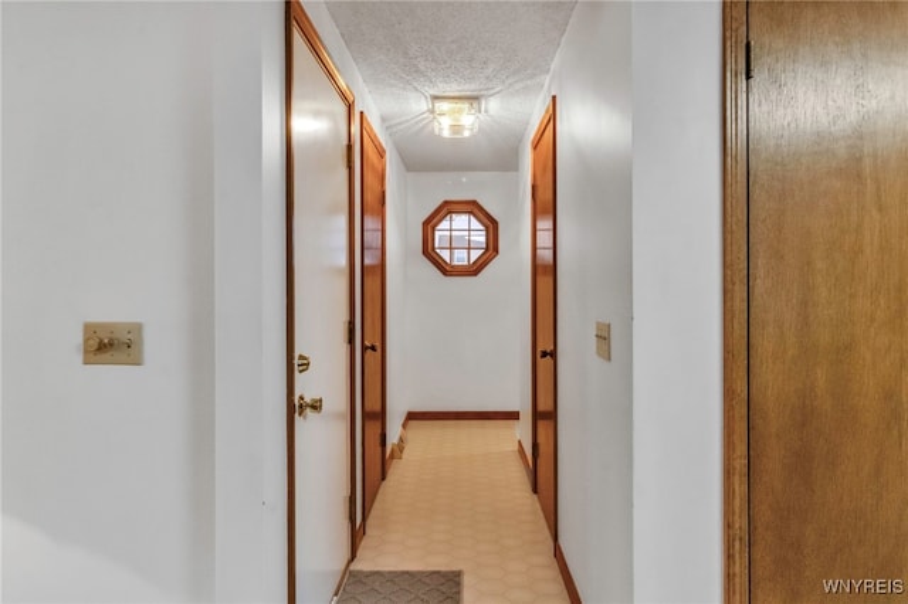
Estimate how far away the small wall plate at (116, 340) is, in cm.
147.8
